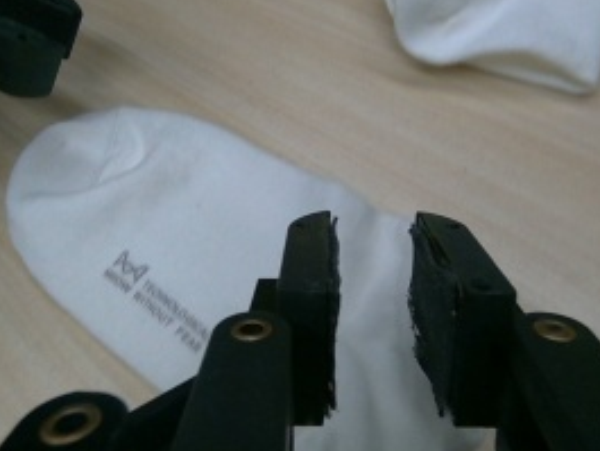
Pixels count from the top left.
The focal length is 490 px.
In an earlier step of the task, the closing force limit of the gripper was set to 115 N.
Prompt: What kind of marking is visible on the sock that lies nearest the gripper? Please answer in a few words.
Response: A printed logo and text

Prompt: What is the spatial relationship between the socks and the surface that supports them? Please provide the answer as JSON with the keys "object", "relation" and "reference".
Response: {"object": "socks", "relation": "on", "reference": "light wood-grain surface"}

Prompt: Give the range difference of the point at (392, 3) relative to the sock @ (193, 248). I need it in millimetres. Roughly is fine.
Response: My estimate is 25mm.

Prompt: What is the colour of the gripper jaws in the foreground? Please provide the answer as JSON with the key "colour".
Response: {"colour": "black"}

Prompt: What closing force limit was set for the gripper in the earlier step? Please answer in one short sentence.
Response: The closing force limit was set to 115 N.

